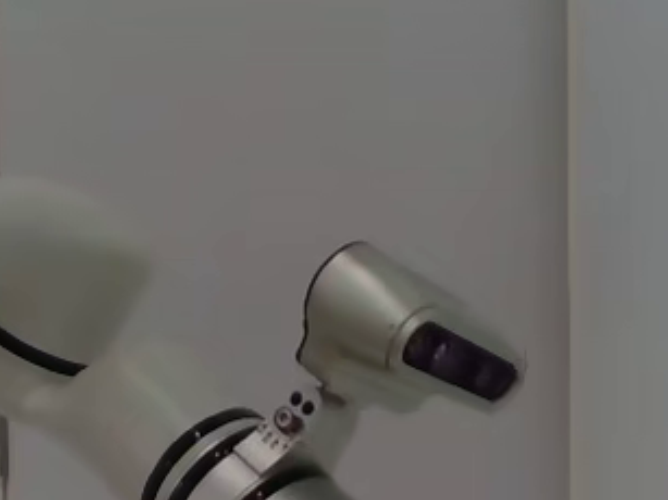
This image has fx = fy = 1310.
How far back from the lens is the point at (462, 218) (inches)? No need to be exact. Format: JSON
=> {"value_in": 33}
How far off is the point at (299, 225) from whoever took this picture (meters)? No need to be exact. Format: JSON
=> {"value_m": 0.80}
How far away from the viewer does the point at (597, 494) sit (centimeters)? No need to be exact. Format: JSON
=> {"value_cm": 83}
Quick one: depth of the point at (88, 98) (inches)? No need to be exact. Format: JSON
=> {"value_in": 30}
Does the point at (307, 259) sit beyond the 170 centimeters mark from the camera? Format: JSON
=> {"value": false}
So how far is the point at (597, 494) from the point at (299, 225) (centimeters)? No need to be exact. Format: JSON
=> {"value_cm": 26}
